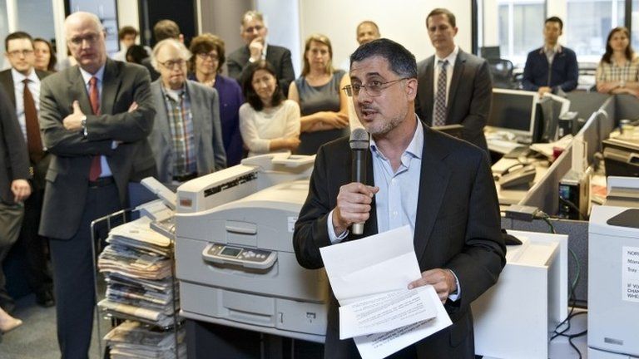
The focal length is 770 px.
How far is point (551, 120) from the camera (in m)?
5.633
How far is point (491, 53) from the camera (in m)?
9.844
